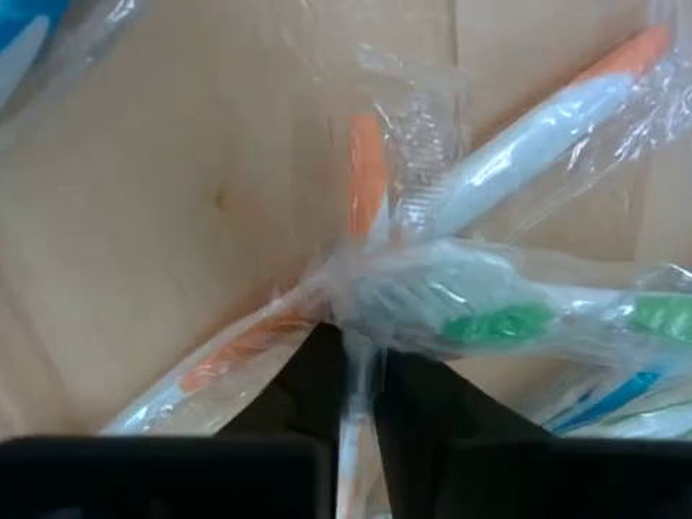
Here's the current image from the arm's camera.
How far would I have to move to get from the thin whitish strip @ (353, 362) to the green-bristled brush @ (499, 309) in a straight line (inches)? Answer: My estimate is 1.4 inches.
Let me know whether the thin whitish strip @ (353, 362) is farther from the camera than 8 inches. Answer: nope
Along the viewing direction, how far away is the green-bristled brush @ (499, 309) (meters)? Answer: It's about 0.106 meters away.
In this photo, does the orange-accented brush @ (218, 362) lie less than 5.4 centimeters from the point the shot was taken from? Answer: nope
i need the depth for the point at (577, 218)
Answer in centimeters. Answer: Roughly 11.1 centimeters.
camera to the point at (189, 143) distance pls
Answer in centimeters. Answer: I'd say 8.5 centimeters.
